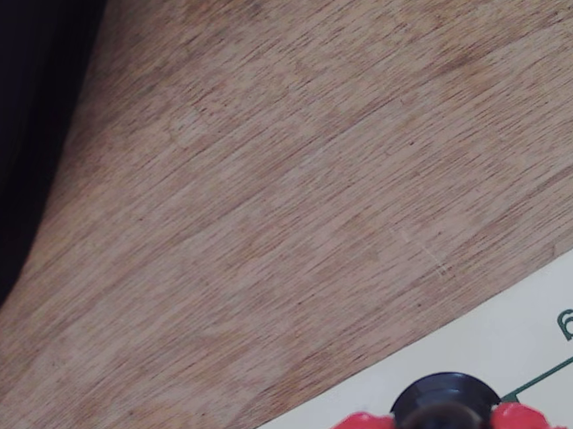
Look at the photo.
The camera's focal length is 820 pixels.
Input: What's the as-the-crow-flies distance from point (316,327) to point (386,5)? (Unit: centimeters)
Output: 8.9
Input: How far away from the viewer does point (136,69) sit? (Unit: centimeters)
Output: 23.9
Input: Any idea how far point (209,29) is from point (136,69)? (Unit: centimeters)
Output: 2.5
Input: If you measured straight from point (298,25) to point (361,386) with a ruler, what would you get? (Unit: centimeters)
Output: 10.2
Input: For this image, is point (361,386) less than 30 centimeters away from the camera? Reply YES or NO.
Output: YES.
